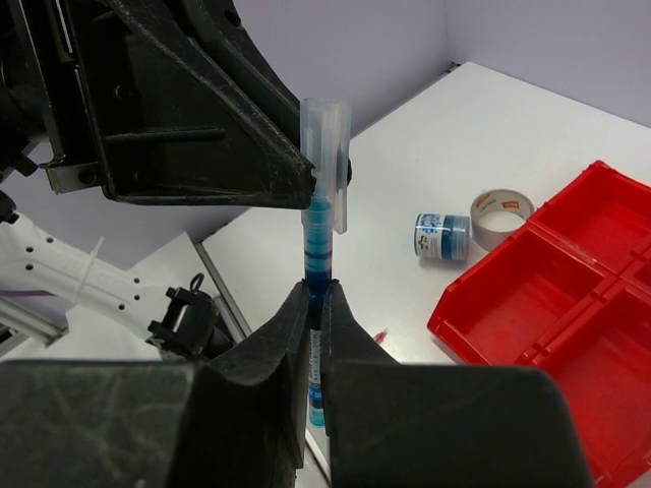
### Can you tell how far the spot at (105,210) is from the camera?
696 mm

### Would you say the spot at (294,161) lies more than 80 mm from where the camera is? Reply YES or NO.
YES

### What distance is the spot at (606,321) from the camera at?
449 mm

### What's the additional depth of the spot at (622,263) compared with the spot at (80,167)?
290 mm

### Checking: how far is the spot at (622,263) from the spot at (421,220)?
244 mm

